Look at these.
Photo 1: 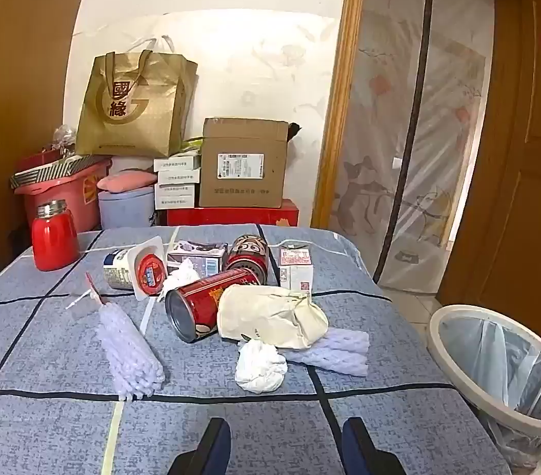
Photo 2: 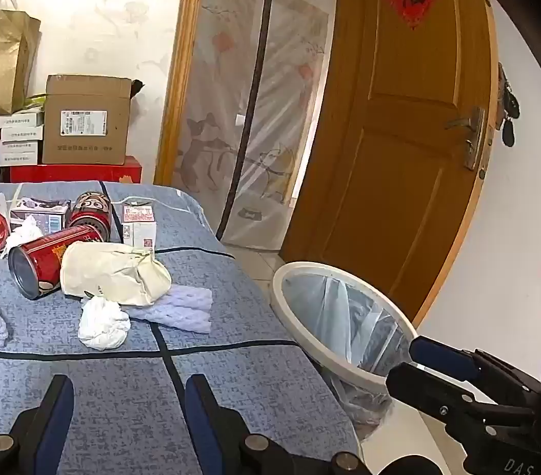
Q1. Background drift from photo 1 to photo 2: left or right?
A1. left

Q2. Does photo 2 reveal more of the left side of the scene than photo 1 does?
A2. no

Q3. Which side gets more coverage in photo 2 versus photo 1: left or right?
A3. right

